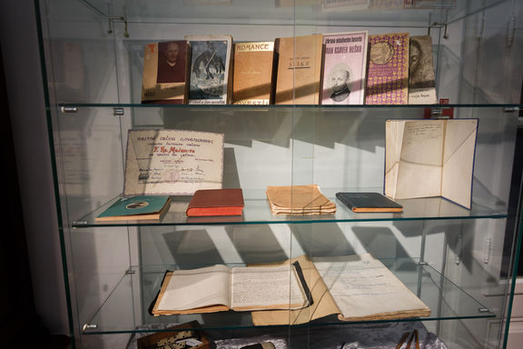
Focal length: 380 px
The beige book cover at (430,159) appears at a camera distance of 38.0 inches.
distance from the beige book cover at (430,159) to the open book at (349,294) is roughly 15.6 inches
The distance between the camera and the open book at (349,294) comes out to 37.4 inches.
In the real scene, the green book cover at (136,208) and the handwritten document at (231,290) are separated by 12.2 inches, point to point.
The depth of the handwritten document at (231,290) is 37.7 inches.
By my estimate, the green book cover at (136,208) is 34.1 inches from the camera.
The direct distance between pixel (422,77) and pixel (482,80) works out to 6.5 inches.
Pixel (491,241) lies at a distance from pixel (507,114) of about 12.2 inches.
